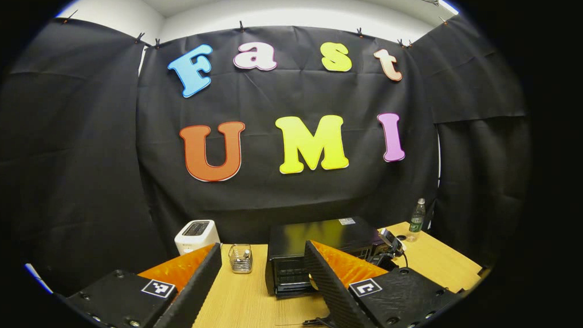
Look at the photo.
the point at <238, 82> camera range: 28 inches
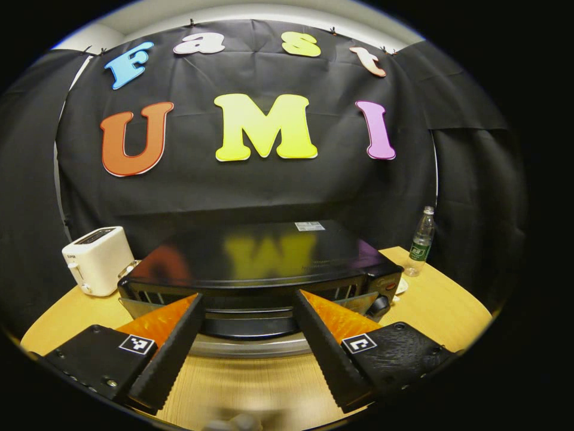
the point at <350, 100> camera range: 22 inches
